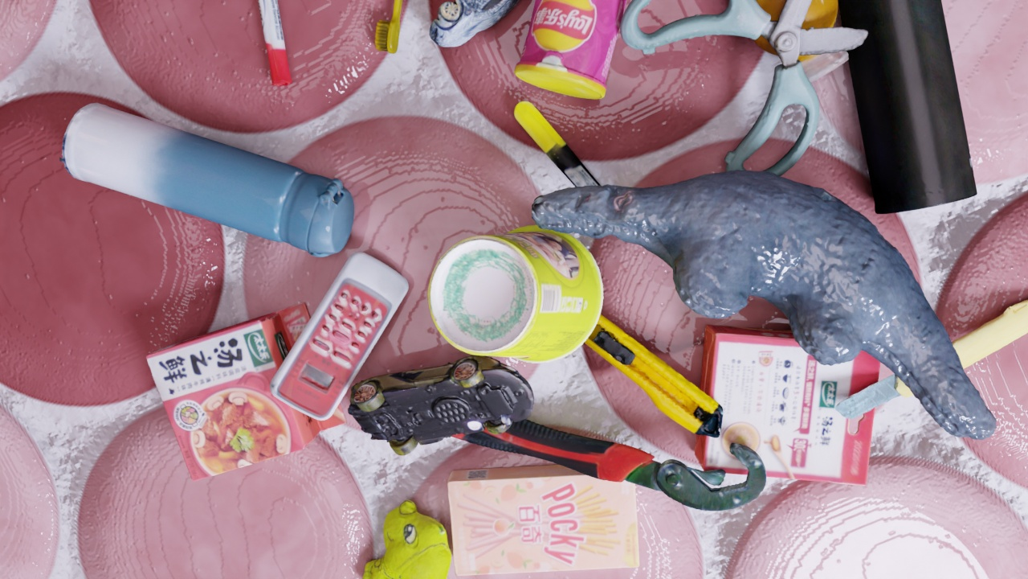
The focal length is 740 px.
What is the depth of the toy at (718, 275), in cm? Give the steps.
Edges: (533, 202), (995, 421)
Physical size across the view ~ 37.6 cm
Size in the image = sqrt((995 - 533)**2 + (421 - 202)**2) = 511 px
Distance = focal length * physical size / size in the image = 740 * 37.6 / 511 = 54.5 cm
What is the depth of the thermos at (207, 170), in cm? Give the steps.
Edges: (64, 133), (351, 226)
Physical size across the view ~ 24.0 cm
Size in the image = sqrt((351 - 64)**2 + (226 - 133)**2) = 302 px
Distance = focal length * physical size / size in the image = 740 * 24.0 / 302 = 58.8 cm
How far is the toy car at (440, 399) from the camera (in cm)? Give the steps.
Edges: (358, 423), (529, 384)
Physical size across the view ~ 14.0 cm
Size in the image = sqrt((529 - 358)**2 + (423 - 384)**2) = 175 px
Distance = focal length * physical size / size in the image = 740 * 14.0 / 175 = 59.2 cm
